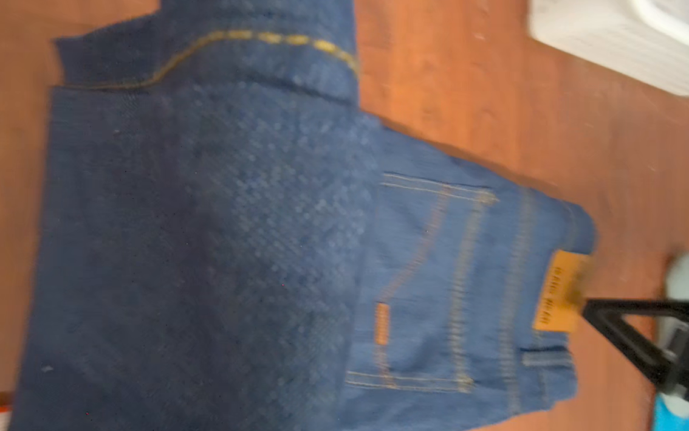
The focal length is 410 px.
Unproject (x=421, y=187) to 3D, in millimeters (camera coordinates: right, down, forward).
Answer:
(58, -20, 349)

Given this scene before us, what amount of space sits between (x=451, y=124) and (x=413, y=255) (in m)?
0.13

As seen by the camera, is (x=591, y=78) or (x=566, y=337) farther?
(x=591, y=78)

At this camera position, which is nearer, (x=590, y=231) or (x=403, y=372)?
(x=403, y=372)

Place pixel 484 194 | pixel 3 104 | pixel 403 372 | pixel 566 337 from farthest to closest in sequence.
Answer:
1. pixel 566 337
2. pixel 484 194
3. pixel 403 372
4. pixel 3 104

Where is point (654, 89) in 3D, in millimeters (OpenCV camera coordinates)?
(380, -147, 612)

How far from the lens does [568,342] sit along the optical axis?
471 millimetres

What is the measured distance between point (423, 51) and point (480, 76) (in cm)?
7.2

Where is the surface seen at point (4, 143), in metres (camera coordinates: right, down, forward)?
(-0.191, -0.038, 0.200)

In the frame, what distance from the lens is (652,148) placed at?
60.4 centimetres

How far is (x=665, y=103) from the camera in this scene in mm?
625

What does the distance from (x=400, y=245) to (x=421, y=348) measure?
82 millimetres

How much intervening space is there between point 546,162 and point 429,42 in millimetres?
184

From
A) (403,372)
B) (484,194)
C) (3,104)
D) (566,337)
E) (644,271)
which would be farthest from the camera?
(644,271)

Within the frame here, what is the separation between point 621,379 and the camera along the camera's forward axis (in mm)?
535

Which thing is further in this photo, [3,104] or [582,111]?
[582,111]

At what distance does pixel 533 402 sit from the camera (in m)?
0.41

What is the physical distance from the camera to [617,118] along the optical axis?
0.56 metres

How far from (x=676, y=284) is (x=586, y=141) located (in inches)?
8.42

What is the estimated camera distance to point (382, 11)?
14.35 inches

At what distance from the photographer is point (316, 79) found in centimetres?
7.4

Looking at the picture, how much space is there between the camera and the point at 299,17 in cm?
7.3
